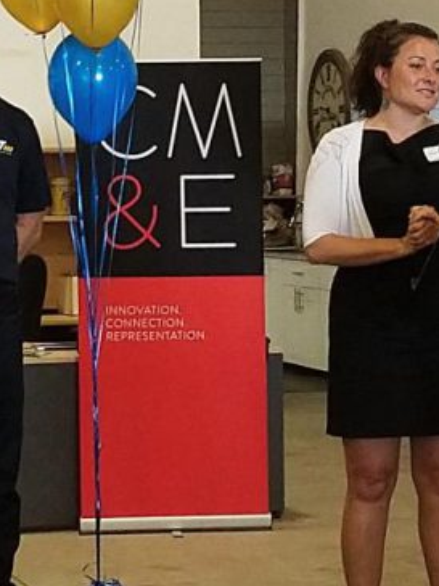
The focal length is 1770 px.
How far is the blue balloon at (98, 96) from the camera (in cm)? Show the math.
Opposite edges: (92, 48), (92, 145)
True span ≈ 24.9 cm
Apparent span = 145 − 48 = 97 px
Depth = focal length × true span ÷ apparent span = 1770 × 24.9 ÷ 97 = 454.4 cm
